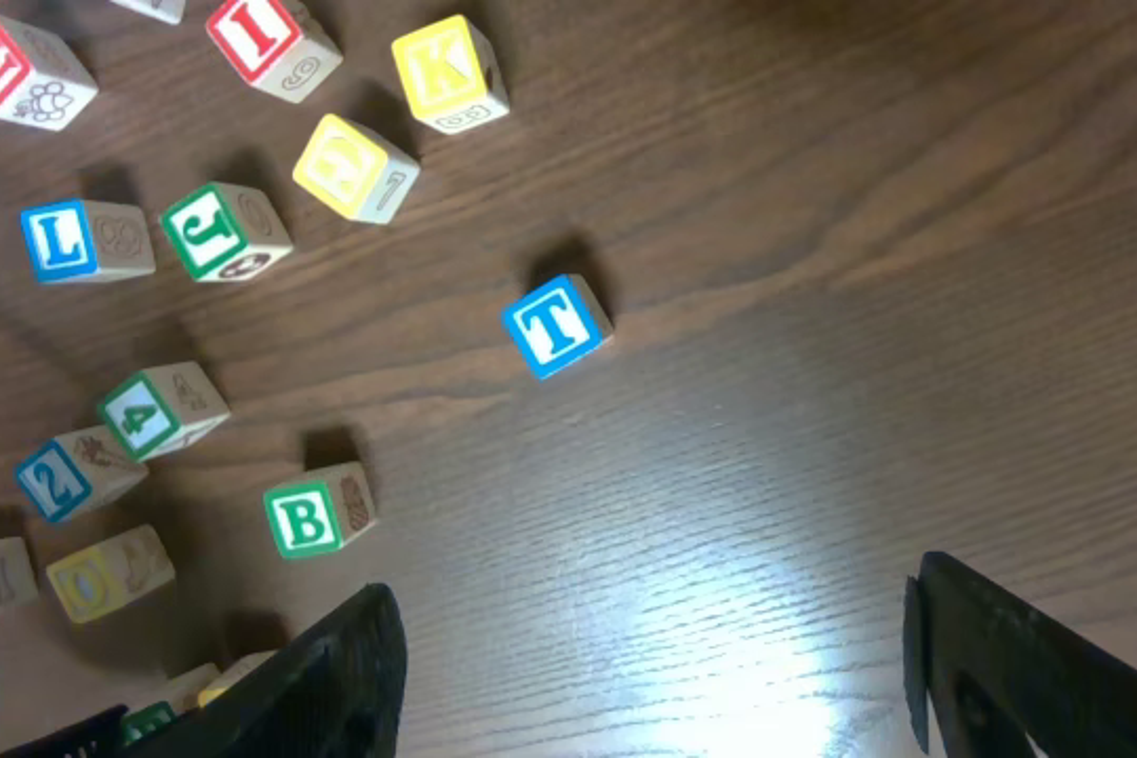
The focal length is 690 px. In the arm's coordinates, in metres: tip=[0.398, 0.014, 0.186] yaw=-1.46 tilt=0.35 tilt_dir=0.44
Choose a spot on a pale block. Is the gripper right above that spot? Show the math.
Pale block: at (81, 472)
Spot straight below the gripper: (696, 415)
Offset right in the picture ~ -0.265 m
Offset up in the picture ~ -0.027 m
Picture right, in the arm's axes = (cos(yaw), sin(yaw)) = (cos(-1.46), sin(-1.46)) = (0.111, -0.994)
Picture up, in the arm's axes = (-sin(yaw), cos(yaw)) = (0.994, 0.111)
Move = offset right * picture right + offset up * picture up = -0.265 * (0.111, -0.994) + (-0.027) * (0.994, 0.111) = (-0.056, 0.260) m
Target = tip + move = (0.398, 0.014) + (-0.056, 0.260) = (0.342, 0.274) m
Length of the move = sqrt((-0.056)**2 + 0.260**2) = 0.266 m
Lined up (within 0.02 m)? 0.266 >= 0.02, so no
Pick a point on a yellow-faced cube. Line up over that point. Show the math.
Yellow-faced cube: at (356, 171)
Spot straight below the gripper: (696, 415)
Offset right in the picture ~ -0.128 m
Offset up in the picture ~ 0.096 m
Picture right, in the arm's axes = (cos(yaw), sin(yaw)) = (cos(-1.46), sin(-1.46)) = (0.111, -0.994)
Picture up, in the arm's axes = (-sin(yaw), cos(yaw)) = (0.994, 0.111)
Move = offset right * picture right + offset up * picture up = -0.128 * (0.111, -0.994) + 0.096 * (0.994, 0.111) = (0.081, 0.138) m
Target = tip + move = (0.398, 0.014) + (0.081, 0.138) = (0.479, 0.152) m
Length of the move = sqrt(0.081**2 + 0.138**2) = 0.160 m
Lined up before the move (within 0.02 m)? 0.160 >= 0.02, so no
